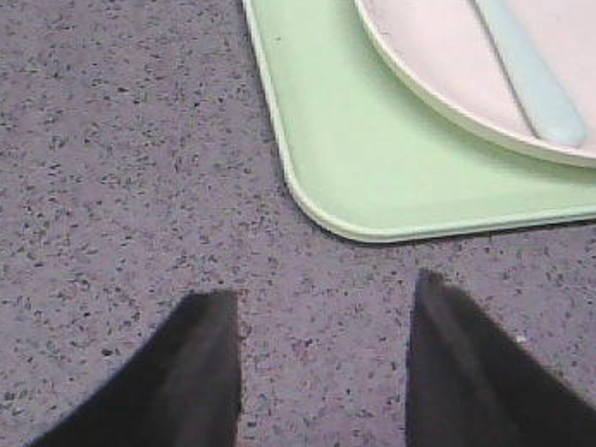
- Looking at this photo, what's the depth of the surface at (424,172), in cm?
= 34.4
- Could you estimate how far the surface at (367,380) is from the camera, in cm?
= 29.2
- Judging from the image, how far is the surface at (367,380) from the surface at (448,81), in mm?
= 148
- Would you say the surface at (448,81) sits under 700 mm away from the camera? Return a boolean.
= True
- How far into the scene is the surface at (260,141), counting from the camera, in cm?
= 34.5
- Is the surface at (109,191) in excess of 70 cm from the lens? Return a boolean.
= False
